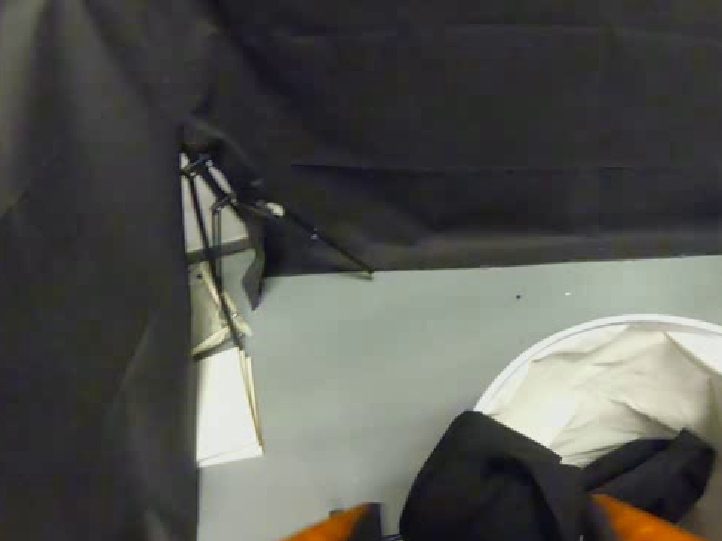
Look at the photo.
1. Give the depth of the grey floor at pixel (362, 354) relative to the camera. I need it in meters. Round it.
The camera is 0.93 meters from the grey floor at pixel (362, 354).
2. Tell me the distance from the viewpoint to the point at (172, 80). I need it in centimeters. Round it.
It's 72 centimeters away.
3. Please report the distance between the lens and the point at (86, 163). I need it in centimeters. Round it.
Estimated at 64 centimeters.
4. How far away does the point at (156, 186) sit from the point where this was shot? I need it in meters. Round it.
It's 0.77 meters away.
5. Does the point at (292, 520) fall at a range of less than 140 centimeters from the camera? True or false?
True
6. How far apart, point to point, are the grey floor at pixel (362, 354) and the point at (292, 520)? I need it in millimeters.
Roughly 390 millimeters.
